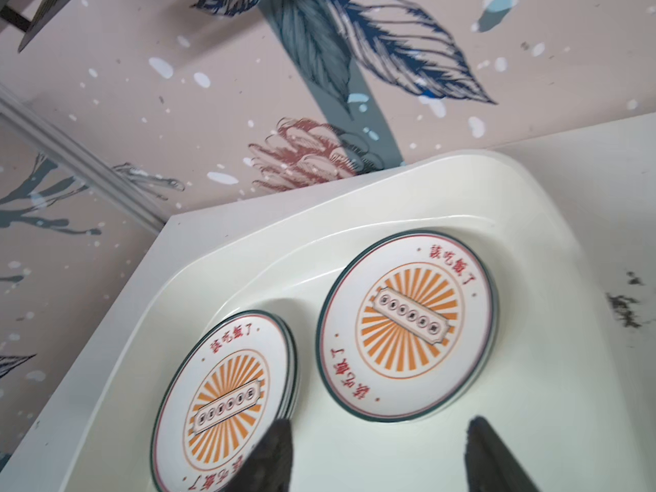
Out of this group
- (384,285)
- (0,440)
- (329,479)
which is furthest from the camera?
(0,440)

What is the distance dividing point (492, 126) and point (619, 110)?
0.134 m

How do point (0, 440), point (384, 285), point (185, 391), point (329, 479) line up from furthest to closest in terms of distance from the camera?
point (0, 440) > point (185, 391) > point (384, 285) > point (329, 479)

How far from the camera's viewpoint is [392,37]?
37.7 cm

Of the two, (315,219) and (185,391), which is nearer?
(315,219)

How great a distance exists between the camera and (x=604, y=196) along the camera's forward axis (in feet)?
0.956

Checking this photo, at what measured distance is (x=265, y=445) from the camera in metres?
0.085

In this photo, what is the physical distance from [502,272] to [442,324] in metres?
0.078

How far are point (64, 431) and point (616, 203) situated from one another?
0.779 m

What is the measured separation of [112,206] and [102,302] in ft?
0.633

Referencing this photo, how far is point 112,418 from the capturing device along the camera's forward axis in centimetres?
41.0

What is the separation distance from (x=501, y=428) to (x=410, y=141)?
1.144 feet

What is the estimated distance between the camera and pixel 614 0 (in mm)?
270

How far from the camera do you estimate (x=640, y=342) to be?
0.221 m

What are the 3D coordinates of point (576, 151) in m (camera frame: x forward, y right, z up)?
(0.335, 0.269, 0.096)

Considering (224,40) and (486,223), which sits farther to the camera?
(224,40)

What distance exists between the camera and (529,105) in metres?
0.368

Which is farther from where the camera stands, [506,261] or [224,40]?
[224,40]

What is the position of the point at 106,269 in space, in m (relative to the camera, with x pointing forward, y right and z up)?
(0.813, -0.459, -0.045)

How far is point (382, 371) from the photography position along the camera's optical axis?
0.310 meters

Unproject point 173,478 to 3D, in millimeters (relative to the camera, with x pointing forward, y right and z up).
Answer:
(372, -147, -213)

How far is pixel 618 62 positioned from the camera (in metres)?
0.301

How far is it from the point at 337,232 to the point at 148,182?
1.823 feet
